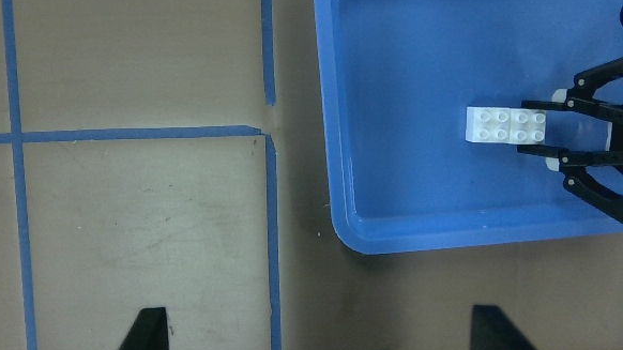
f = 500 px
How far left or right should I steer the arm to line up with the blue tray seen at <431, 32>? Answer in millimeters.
126 millimeters right
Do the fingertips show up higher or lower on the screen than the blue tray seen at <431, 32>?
lower
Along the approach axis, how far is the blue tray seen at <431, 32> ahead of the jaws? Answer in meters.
0.314 meters
